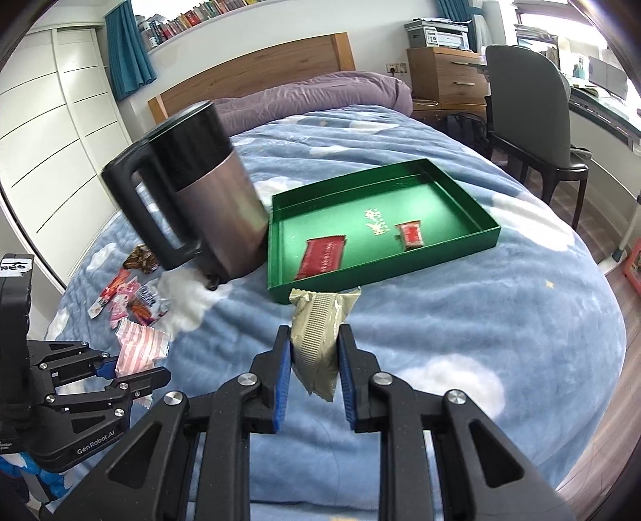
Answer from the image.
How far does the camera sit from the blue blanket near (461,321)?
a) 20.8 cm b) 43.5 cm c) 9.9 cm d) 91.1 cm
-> a) 20.8 cm
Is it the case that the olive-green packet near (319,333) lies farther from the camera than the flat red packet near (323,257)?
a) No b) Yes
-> a) No
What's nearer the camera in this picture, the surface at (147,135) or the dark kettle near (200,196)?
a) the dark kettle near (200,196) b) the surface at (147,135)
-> b) the surface at (147,135)
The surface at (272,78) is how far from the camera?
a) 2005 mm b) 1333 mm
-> b) 1333 mm
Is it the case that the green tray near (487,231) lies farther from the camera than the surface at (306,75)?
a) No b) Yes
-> a) No
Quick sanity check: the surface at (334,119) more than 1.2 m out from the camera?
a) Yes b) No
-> b) No
